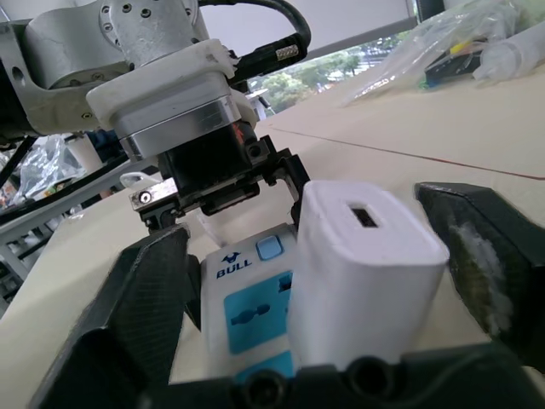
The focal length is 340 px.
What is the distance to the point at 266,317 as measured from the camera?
0.120m

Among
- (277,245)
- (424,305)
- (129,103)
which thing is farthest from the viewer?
(277,245)

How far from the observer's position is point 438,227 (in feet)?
0.284

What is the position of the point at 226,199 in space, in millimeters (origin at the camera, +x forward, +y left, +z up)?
(183, 23, 2)

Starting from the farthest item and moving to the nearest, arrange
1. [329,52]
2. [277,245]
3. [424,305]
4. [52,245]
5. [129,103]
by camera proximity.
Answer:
[329,52], [52,245], [277,245], [129,103], [424,305]

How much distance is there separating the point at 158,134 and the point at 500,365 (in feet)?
0.348

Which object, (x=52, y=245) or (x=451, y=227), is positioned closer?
(x=451, y=227)

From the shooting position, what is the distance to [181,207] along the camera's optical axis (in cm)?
17.2

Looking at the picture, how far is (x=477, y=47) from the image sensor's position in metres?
0.389

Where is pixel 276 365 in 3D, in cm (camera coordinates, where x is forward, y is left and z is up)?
(9.7, -0.2, -4.7)

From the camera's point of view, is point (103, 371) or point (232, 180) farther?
point (232, 180)

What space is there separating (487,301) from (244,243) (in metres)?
0.118

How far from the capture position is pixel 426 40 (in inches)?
16.98

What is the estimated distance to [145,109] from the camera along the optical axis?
10.9 centimetres

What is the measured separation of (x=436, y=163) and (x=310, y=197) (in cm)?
20.0

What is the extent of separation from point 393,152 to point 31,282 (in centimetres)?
42.6

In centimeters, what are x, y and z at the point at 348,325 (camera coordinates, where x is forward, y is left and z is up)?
(6.4, -1.5, -2.3)

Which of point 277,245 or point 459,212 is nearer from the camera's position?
point 459,212

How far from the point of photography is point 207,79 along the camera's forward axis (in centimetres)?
10.6

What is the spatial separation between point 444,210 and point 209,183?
0.103 metres

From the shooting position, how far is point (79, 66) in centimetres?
16.0

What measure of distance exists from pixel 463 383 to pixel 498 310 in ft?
0.101

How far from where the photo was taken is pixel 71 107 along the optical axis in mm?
176
